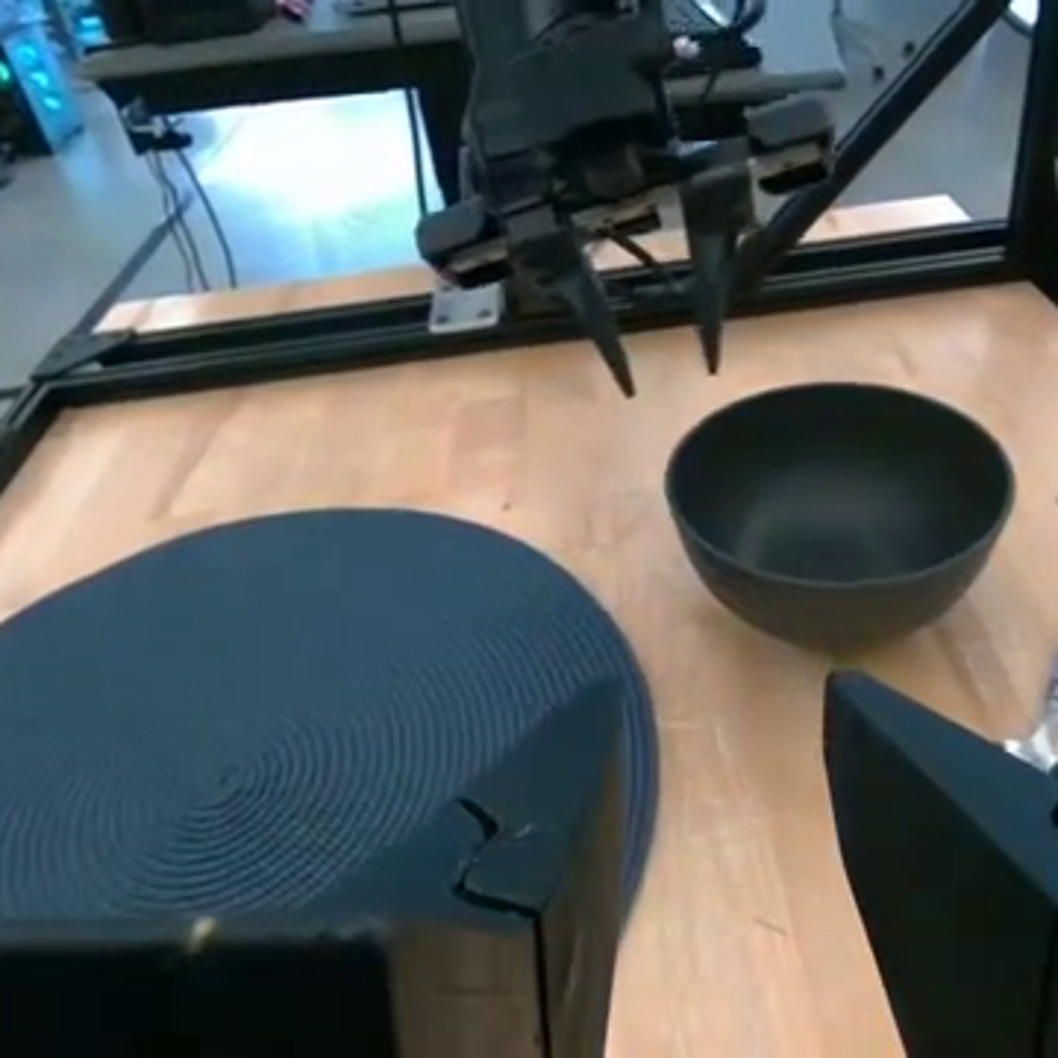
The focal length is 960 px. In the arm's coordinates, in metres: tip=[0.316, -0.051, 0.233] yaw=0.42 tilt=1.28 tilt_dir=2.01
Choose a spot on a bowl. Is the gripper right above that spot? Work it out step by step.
Bowl: pixel (839, 515)
Going straight down, the gripper lands: below the picture
Gap right in the picture ≈ 0.077 m
Gap up in the picture ≈ 0.306 m
Picture right, in the arm's axes = (cos(yaw), sin(yaw)) = (cos(0.42), sin(0.42)) = (0.913, 0.408)
Picture up, in the arm's axes = (-sin(yaw), cos(yaw)) = (-0.408, 0.913)
Move = gap right × picture right + gap up × picture up = 0.077 × (0.913, 0.408) + 0.306 × (-0.408, 0.913) = (-0.055, 0.311) m
Target = tip + move = (0.316, -0.051) + (-0.055, 0.311) = (0.261, 0.260) m
Distance to move = √((-0.055)² + 0.311²) = 0.316 m
Lined up (within 0.02 m)? 0.316 ≥ 0.02, so no
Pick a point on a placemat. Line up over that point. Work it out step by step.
Placemat: pixel (186, 747)
Going straight down, the gripper lands: below the picture
Gap right in the picture ≈ -0.226 m
Gap up in the picture ≈ 0.204 m
Picture right, in the arm's axes = (cos(yaw), sin(yaw)) = (cos(0.42), sin(0.42)) = (0.913, 0.408)
Picture up, in the arm's axes = (-sin(yaw), cos(yaw)) = (-0.408, 0.913)
Move = gap right × picture right + gap up × picture up = -0.226 × (0.913, 0.408) + 0.204 × (-0.408, 0.913) = (-0.290, 0.094) m
Target = tip + move = (0.316, -0.051) + (-0.290, 0.094) = (0.026, 0.043) m
Distance to move = √((-0.290)² + 0.094²) = 0.305 m
Lined up before the move (within 0.02 m)? 0.305 ≥ 0.02, so no
